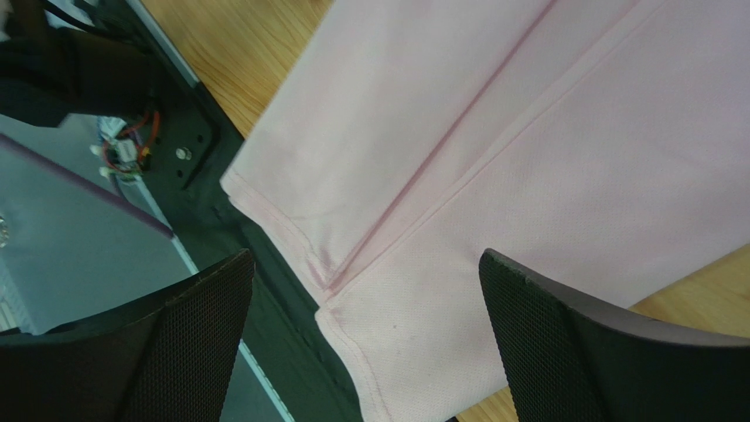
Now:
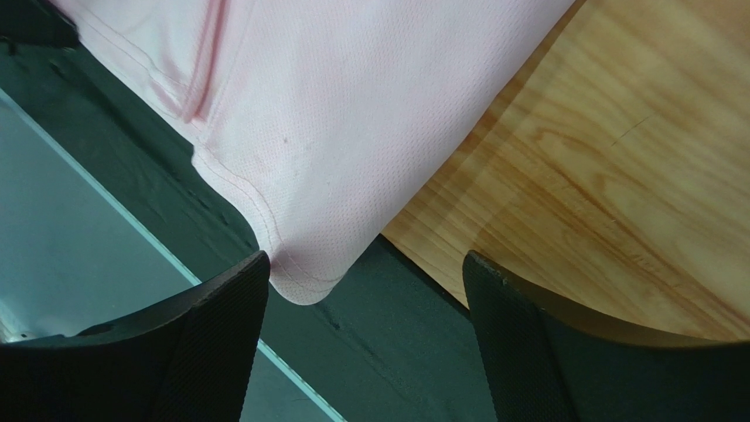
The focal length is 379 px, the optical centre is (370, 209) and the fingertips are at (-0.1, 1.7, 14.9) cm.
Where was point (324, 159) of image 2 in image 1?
[426, 357]
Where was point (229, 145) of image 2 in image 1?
[350, 315]
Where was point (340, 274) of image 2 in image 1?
out of view
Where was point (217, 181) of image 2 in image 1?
[332, 337]
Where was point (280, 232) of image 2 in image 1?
[382, 394]
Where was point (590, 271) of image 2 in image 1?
out of view
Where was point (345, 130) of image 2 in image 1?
[446, 342]
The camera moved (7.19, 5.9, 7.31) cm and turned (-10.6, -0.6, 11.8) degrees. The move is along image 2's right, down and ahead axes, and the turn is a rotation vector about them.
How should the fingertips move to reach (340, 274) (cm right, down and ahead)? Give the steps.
Match in image 1: out of view, so can't triangulate
Estimated depth ≈ 15.6 cm
Right of the camera = (x - centre x) · depth / focal length = (340 - 370) · 15.6 / 379 = -1.2 cm
Down from the camera = (y - centre y) · depth / focal length = (274 - 209) · 15.6 / 379 = 2.7 cm
Offset = (right, down, depth) - fingertips = (-1.2, 2.7, 15.6) - (-0.1, 1.7, 14.9) = (-1.1, 1.0, 0.7) cm
Would the fingertips close on that exact spot? maybe
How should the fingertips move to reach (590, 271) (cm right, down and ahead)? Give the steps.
Match in image 1: out of view, so can't triangulate
Estimated depth ≈ 13.3 cm
Right of the camera = (x - centre x) · depth / focal length = (590 - 370) · 13.3 / 379 = 7.7 cm
Down from the camera = (y - centre y) · depth / focal length = (271 - 209) · 13.3 / 379 = 2.2 cm
Offset = (right, down, depth) - fingertips = (7.7, 2.2, 13.3) - (-0.1, 1.7, 14.9) = (7.8, 0.5, -1.6) cm
Would the fingertips close on that exact spot? no
